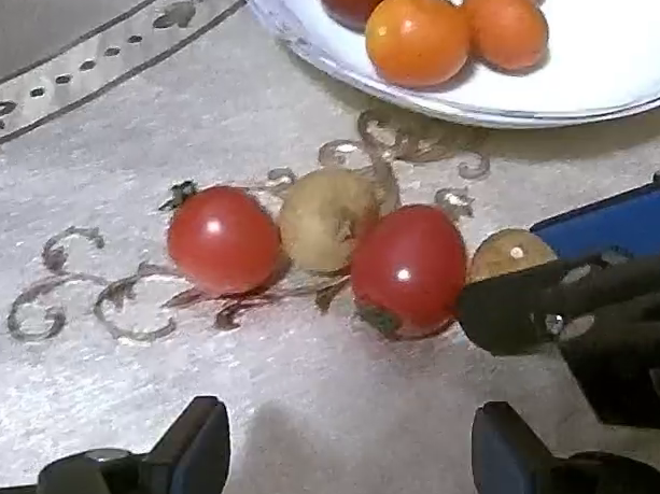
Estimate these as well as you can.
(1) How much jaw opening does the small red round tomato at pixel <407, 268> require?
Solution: 2.9 cm
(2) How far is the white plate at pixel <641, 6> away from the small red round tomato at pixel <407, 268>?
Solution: 16.8 cm
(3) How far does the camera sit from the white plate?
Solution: 29.0 cm
